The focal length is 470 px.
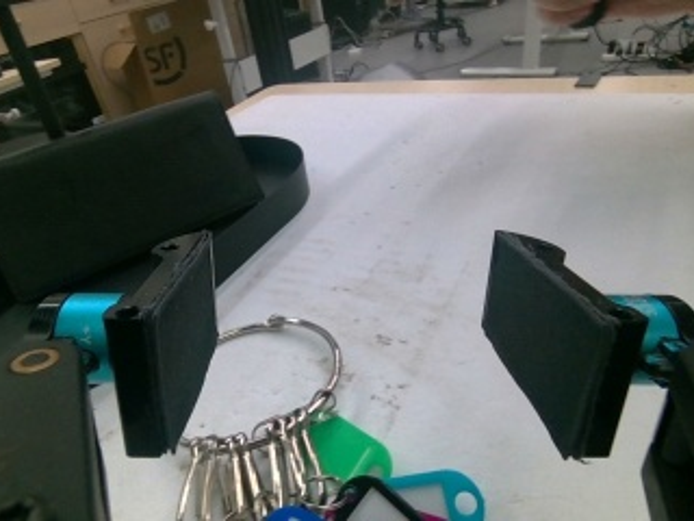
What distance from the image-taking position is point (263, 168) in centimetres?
43.0

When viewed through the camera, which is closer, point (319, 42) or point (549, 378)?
point (549, 378)

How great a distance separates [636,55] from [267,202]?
2970 millimetres

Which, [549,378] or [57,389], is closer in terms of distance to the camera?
[57,389]

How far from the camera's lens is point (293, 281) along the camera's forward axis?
29.0 cm

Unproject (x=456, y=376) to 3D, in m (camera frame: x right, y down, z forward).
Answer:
(0.049, 0.052, 0.216)

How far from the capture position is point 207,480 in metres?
0.175

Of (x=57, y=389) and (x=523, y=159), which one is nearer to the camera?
(x=57, y=389)

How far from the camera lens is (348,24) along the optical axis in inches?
143.36

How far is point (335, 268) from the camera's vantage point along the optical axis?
296 mm

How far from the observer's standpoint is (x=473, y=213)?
32.6 cm

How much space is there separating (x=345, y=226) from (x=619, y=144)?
0.740ft

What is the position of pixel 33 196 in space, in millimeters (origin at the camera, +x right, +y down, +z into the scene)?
(-210, -43, 298)

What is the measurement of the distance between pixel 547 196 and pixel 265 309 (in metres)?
0.205

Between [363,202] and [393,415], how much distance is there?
19.1 centimetres

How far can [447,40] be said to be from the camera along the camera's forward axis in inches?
134.40

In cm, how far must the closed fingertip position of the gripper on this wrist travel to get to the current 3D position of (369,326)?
13.9

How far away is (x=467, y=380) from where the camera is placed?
213 millimetres

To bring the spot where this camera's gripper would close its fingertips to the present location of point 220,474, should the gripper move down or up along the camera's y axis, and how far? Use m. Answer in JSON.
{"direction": "down", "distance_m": 0.074}

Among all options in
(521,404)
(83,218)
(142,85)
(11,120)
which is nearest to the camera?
(521,404)

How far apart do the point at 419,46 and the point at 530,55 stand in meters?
1.080

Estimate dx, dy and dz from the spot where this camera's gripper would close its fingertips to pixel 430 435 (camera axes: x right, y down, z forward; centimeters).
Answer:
(3.3, 6.3, 8.0)

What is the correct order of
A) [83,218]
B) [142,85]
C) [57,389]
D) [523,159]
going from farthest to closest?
[142,85] → [523,159] → [83,218] → [57,389]

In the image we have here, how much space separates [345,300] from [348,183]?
14.9cm

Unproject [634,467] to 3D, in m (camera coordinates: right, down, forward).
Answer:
(0.101, 0.074, 0.174)

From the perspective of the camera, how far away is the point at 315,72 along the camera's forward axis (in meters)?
2.649

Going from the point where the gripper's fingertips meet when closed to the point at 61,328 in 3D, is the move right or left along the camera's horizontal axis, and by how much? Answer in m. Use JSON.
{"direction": "left", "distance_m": 0.051}
